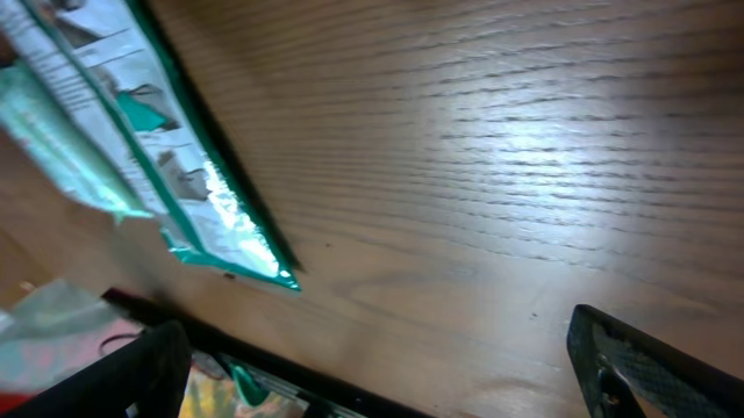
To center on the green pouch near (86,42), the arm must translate left.
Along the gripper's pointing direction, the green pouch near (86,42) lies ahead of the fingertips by 116 mm.
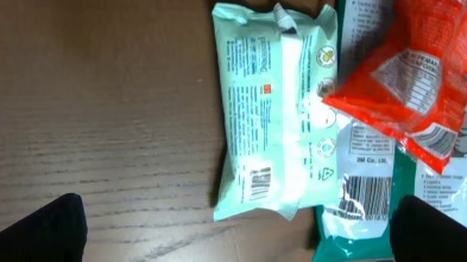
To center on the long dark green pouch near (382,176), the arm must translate right.
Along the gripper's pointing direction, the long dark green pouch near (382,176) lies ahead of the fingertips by 138 mm.
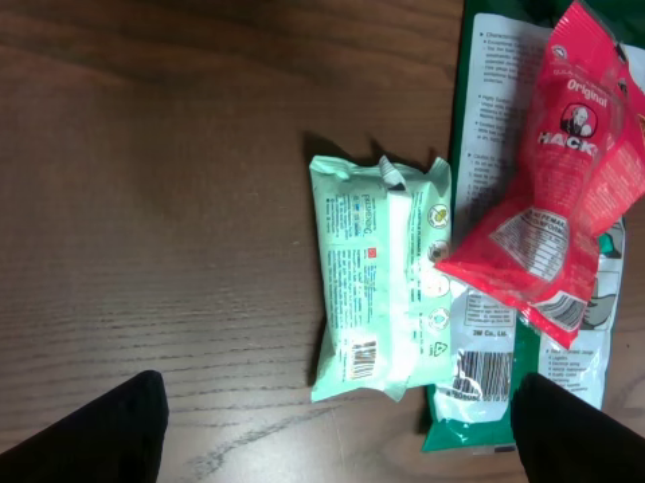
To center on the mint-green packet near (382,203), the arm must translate right.
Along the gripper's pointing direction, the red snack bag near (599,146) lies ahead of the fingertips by 141 mm.
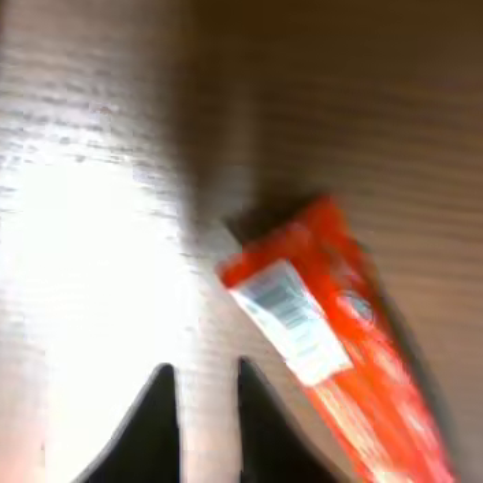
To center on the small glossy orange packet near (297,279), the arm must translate right.
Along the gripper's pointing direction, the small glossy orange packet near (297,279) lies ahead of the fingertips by 21 mm.
